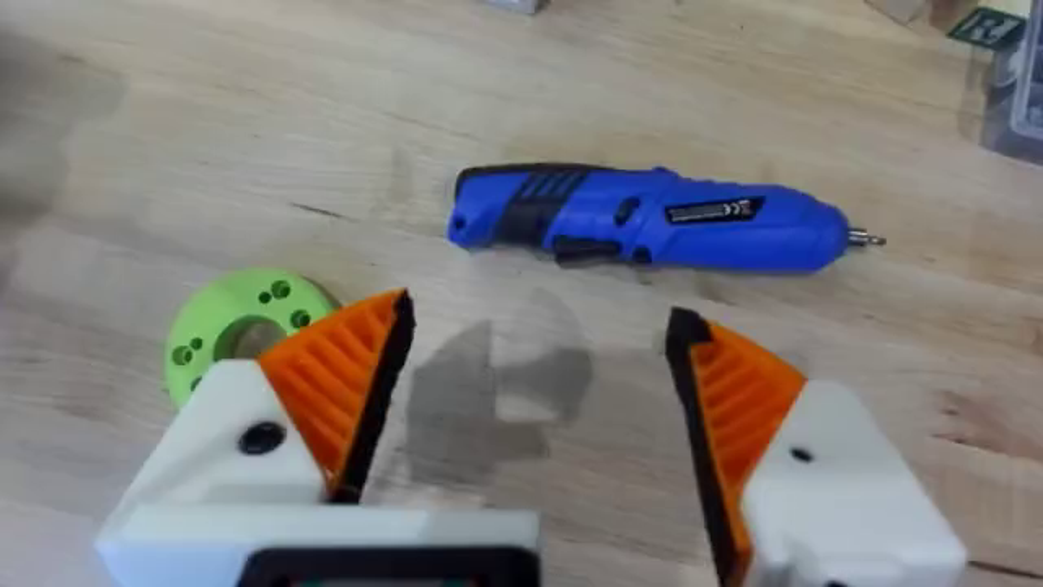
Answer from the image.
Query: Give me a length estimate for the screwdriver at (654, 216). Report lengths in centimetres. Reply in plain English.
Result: Along its longest axis, the screwdriver at (654, 216) measures 19.9 centimetres.
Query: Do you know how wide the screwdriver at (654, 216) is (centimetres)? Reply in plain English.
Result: For the screwdriver at (654, 216), the width is 4.8 centimetres.
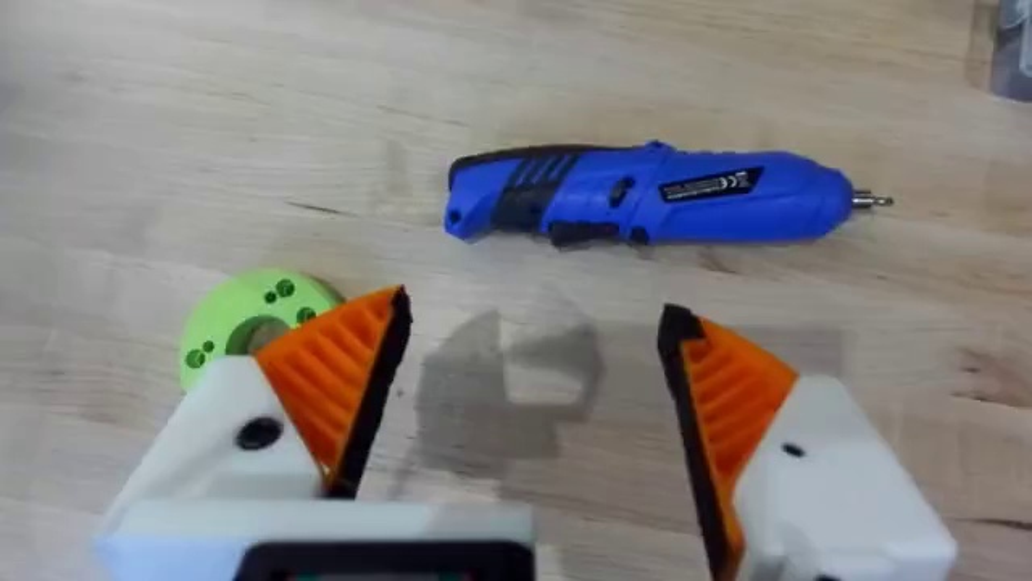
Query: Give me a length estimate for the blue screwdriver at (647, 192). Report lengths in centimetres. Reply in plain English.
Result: Along its longest axis, the blue screwdriver at (647, 192) measures 19.8 centimetres.
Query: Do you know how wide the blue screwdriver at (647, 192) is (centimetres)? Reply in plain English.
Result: For the blue screwdriver at (647, 192), the width is 4.9 centimetres.
